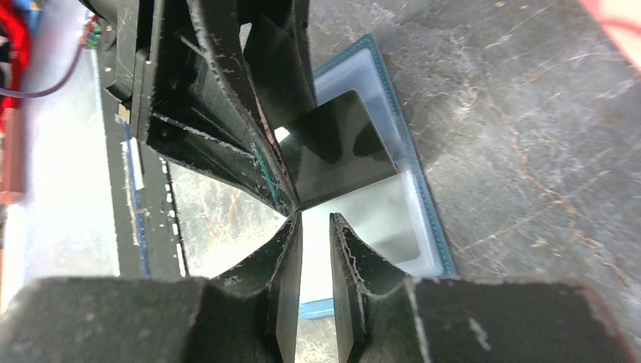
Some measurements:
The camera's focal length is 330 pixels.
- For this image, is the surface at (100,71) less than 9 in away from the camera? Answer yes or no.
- No.
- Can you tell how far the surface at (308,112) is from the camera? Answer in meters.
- 0.173 m.
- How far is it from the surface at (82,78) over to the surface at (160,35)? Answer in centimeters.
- 51.5 cm.
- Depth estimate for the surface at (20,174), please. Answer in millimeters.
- 645 mm.
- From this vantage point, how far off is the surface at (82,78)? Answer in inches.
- 20.0 in.
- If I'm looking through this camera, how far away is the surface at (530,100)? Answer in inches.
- 6.1 in.
